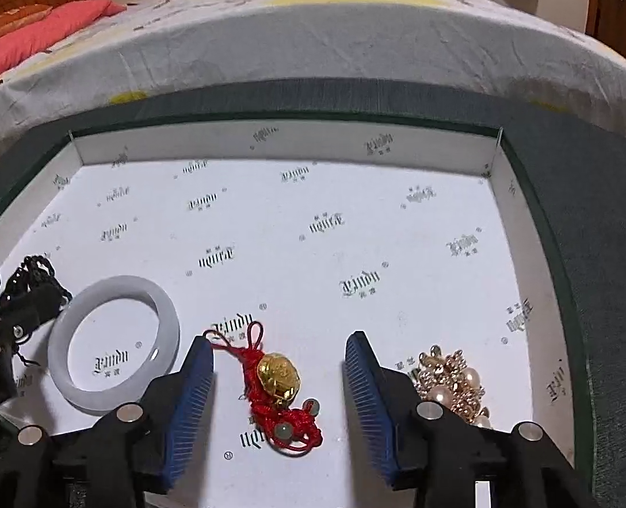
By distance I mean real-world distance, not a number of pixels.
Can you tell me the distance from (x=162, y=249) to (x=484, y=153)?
19.8 centimetres

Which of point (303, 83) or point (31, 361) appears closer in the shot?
point (31, 361)

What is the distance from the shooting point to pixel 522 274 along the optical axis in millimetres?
146

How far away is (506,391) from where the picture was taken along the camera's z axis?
117 mm

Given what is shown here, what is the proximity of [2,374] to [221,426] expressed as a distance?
0.271ft

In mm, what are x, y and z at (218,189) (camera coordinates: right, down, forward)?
(-57, -40, 209)

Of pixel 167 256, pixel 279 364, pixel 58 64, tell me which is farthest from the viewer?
pixel 58 64

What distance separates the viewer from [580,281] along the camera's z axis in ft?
0.49

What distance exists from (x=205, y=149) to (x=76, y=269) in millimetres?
118

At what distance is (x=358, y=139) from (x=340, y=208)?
5.1 centimetres

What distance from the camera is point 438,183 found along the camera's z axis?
0.20 meters

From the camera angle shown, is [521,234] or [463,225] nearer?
[521,234]

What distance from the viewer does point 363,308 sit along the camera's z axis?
14.8cm

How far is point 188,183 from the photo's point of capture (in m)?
0.22

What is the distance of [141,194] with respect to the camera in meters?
0.21

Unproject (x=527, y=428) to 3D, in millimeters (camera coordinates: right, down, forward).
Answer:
(54, 42, 67)

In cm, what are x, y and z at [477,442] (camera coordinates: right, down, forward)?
(3.9, 4.3, 6.7)

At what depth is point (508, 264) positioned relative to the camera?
0.16 meters

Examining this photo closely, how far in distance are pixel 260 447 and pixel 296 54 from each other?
1.318 feet

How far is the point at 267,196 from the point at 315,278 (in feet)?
0.22

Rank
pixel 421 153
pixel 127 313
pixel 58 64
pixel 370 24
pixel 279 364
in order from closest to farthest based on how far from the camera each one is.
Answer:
pixel 279 364
pixel 127 313
pixel 421 153
pixel 370 24
pixel 58 64

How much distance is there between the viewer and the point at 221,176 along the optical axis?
0.22 meters

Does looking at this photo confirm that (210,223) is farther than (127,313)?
Yes
